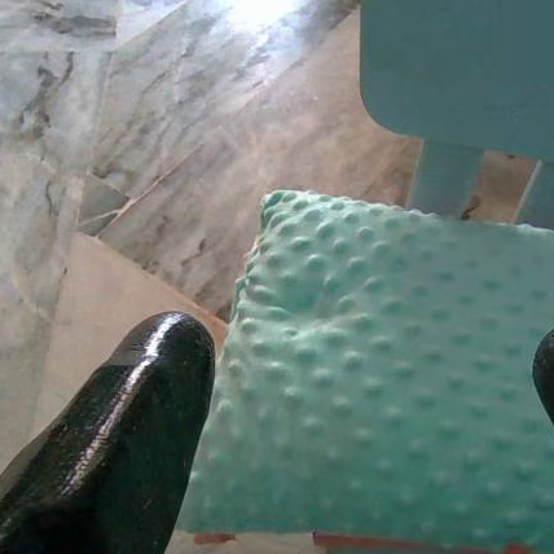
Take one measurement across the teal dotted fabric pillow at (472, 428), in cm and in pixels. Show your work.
Physical size ~ 21.7 cm
Opposite edges: (455, 545), (504, 226)
Size in the image = sqrt((504 - 455)**2 + (545 - 226)**2) = 323 px
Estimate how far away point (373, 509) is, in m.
0.287
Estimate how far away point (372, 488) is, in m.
0.285
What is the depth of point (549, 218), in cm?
43.1
